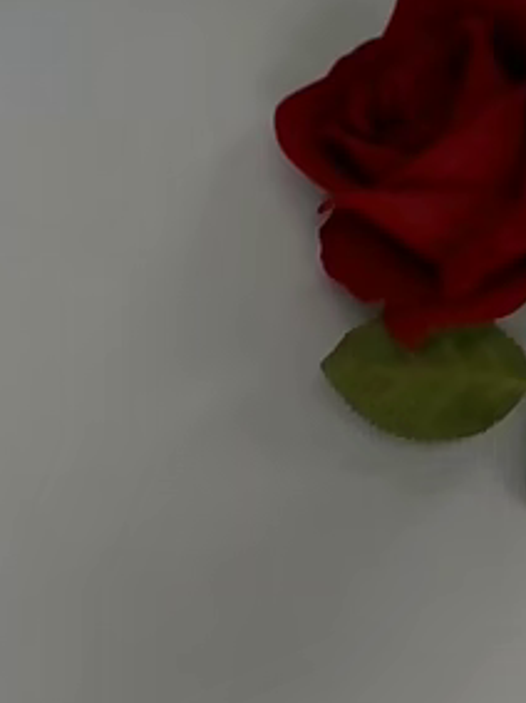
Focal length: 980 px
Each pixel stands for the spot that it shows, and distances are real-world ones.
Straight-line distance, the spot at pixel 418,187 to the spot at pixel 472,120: 0.019 metres.
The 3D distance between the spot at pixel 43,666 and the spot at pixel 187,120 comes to 0.158 metres.
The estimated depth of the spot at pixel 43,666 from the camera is 0.272 metres.
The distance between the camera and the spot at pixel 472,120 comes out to 0.225 metres.
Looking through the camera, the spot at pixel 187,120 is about 0.271 metres away.
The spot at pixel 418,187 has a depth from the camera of 0.231 metres.
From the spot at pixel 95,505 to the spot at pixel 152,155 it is 0.098 metres.
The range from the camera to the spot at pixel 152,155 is 0.268 metres.
